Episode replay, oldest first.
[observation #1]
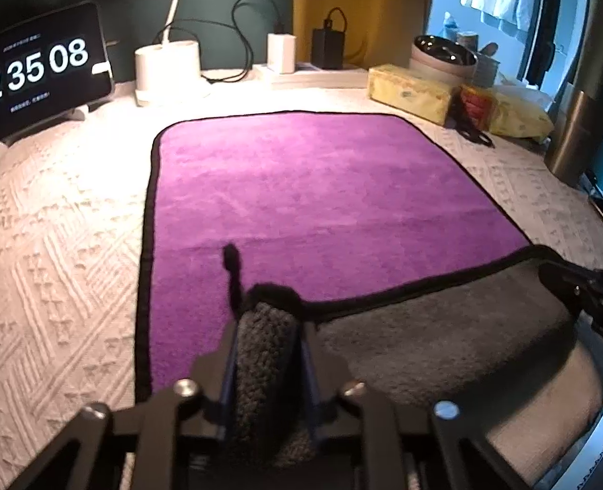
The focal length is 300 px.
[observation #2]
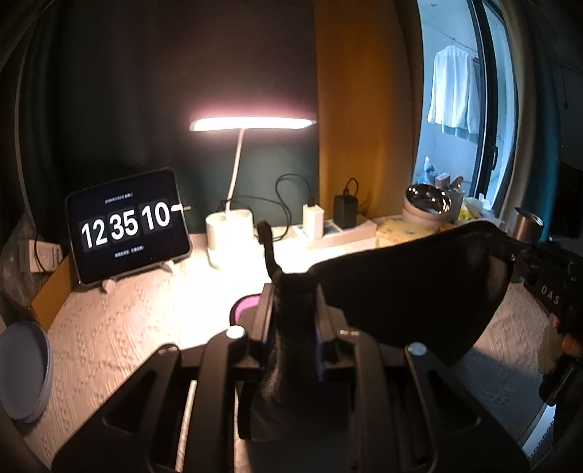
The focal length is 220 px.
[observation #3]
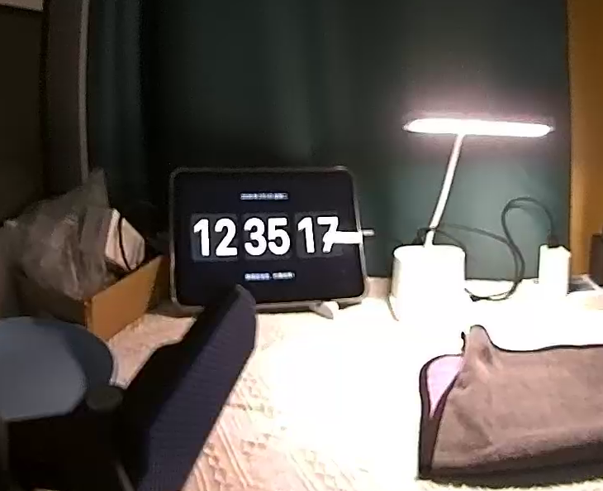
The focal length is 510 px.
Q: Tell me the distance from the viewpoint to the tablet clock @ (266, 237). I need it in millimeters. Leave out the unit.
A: 659
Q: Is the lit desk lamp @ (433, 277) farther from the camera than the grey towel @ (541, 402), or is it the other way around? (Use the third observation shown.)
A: lit desk lamp
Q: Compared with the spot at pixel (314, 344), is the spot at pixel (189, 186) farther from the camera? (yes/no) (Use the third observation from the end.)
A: yes
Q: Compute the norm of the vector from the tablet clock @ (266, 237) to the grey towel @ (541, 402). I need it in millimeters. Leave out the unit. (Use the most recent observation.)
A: 390
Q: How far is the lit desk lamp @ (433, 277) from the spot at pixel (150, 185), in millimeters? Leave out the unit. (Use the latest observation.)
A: 439
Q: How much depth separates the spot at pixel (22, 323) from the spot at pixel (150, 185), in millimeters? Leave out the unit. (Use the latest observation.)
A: 235
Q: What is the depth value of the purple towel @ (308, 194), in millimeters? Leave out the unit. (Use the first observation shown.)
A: 214
